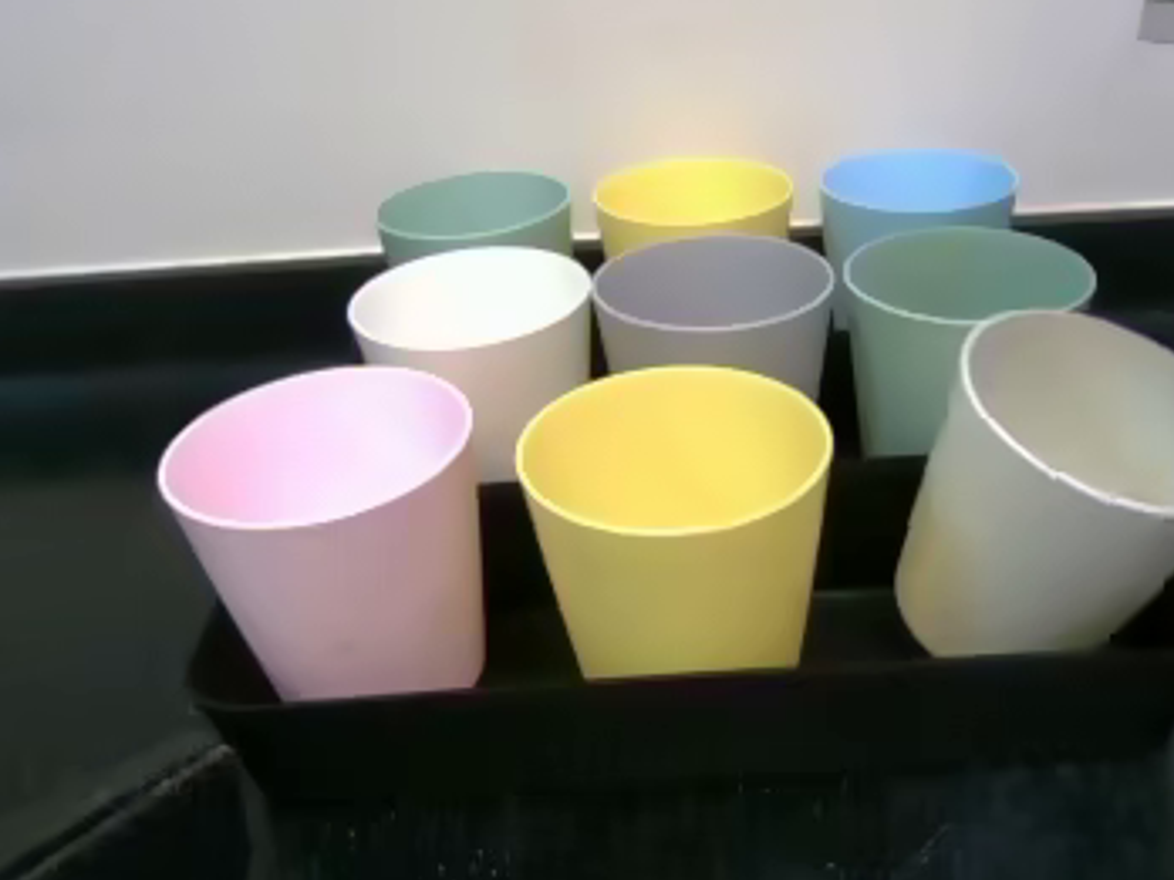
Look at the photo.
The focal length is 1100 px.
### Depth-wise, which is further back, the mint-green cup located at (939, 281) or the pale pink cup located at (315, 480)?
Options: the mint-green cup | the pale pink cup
the mint-green cup

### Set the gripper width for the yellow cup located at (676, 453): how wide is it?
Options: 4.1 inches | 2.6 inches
2.6 inches

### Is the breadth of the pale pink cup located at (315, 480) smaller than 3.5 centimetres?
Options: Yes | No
No

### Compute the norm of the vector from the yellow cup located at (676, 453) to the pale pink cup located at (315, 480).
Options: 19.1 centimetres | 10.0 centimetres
10.0 centimetres

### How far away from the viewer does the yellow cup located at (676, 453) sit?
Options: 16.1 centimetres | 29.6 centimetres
29.6 centimetres

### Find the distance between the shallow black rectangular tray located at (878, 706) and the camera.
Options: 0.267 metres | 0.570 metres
0.267 metres

